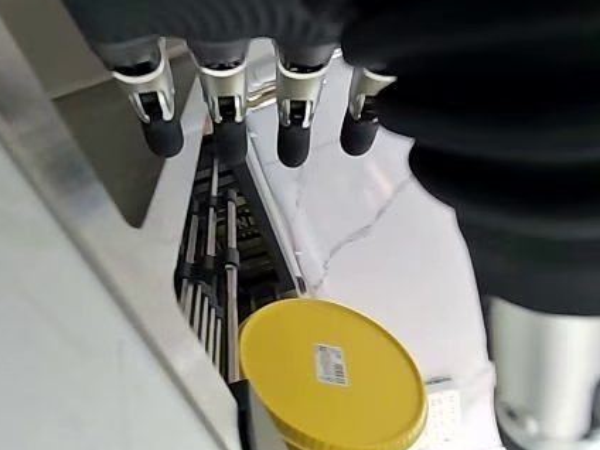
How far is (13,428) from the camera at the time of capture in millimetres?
71

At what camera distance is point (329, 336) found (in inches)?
18.12

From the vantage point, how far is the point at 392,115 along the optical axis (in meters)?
0.07

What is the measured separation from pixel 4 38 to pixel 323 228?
62.6 cm

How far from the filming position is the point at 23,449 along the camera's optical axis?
0.07 m

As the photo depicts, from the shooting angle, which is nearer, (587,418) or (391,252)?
(587,418)

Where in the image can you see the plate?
[333, 385]

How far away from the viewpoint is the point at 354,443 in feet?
1.14

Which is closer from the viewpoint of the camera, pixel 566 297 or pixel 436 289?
pixel 566 297

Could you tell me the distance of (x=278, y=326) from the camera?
17.91 inches

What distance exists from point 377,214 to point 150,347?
0.62 meters

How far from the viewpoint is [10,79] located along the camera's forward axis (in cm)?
8.0

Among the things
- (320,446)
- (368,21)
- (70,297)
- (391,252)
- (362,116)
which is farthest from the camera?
(391,252)

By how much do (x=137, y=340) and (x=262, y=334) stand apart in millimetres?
351

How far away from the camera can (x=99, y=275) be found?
8.9 cm

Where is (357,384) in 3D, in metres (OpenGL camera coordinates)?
(0.054, -0.150, -0.411)

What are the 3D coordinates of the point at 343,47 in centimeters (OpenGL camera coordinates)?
(0.7, 2.7, -6.8)

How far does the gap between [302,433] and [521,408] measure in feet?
0.95
